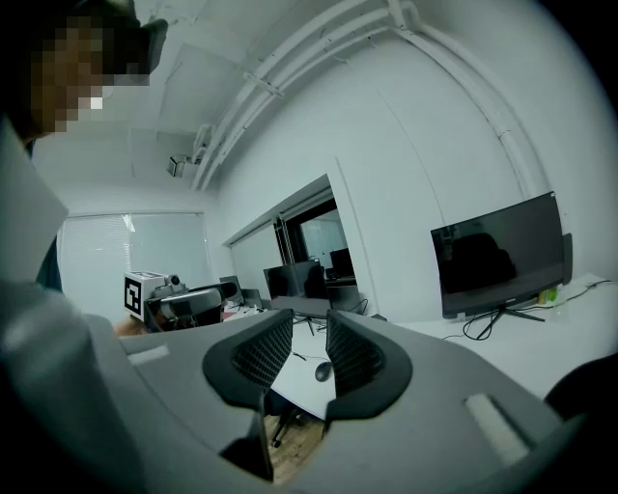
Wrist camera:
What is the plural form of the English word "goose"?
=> The plural is "geese".
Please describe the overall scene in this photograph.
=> The photograph shows a white-walled office seen through a wide-angle lens, with computer monitors standing on white desks. Dark, ridged gripper jaws occupy the lower centre, and a person whose face is pixelated appears at the left. White pipes run along the wall and ceiling, and blinds cover a window in the background.
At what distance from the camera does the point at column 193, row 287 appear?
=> That's 73.6 in.
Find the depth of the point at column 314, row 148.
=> The point at column 314, row 148 sits about 40.2 in away.
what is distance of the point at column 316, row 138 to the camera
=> Roughly 39.5 in from the viewpoint.
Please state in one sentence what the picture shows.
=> The picture shows a wide-angle view from a gripper in an office containing white desks and computer monitors, with a person at the left edge.
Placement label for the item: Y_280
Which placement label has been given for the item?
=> The label is Y_280.
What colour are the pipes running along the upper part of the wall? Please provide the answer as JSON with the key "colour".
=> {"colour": "white"}
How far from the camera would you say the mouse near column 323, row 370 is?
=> 18.2 in.
